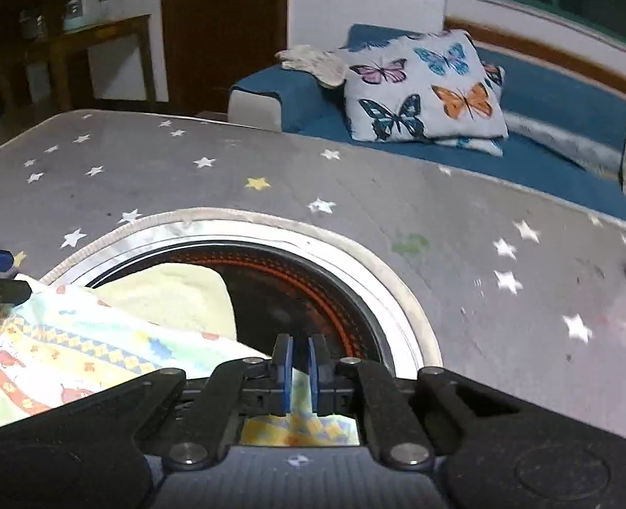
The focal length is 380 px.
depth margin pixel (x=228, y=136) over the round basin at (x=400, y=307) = 8.4 inches
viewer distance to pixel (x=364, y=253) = 11.7 inches
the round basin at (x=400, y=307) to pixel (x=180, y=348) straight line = 5.8 inches
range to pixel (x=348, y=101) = 51.8 inches
